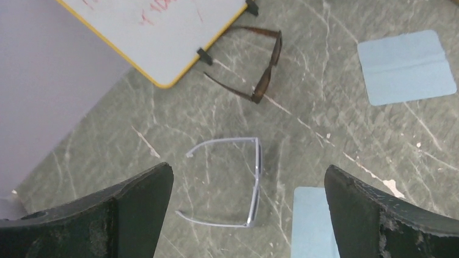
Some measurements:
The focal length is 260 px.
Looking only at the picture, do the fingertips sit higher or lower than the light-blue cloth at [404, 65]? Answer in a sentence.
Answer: In the picture, the fingertips appear lower than the light-blue cloth at [404, 65].
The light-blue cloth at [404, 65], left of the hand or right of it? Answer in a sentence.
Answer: With the gripper as reference, the light-blue cloth at [404, 65] sits to the right.
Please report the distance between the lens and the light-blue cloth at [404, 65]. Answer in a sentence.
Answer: The light-blue cloth at [404, 65] is at a depth of 46.7 centimeters.
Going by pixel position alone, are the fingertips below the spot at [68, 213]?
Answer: No.
